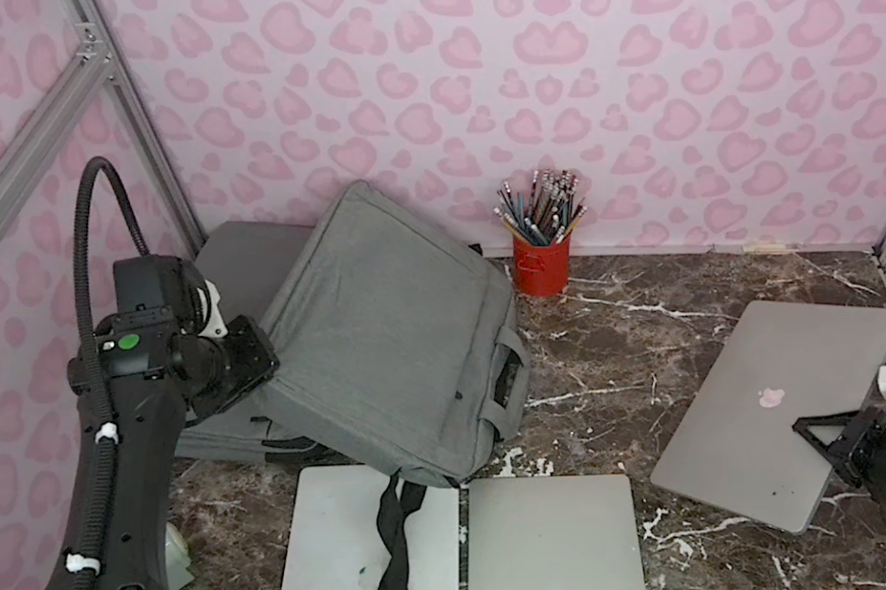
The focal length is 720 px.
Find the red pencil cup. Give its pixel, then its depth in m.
(541, 269), 1.122 m
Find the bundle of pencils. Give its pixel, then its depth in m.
(543, 216), 1.113 m
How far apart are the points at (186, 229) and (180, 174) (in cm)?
9.7
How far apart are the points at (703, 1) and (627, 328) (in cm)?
48.1
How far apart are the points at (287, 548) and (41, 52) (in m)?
0.68
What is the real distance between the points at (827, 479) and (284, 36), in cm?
87.7
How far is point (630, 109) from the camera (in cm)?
106.6
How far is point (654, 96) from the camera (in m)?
1.05
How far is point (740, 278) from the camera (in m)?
1.21
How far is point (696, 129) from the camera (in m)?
1.09
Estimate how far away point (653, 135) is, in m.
1.10
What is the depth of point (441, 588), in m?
0.86
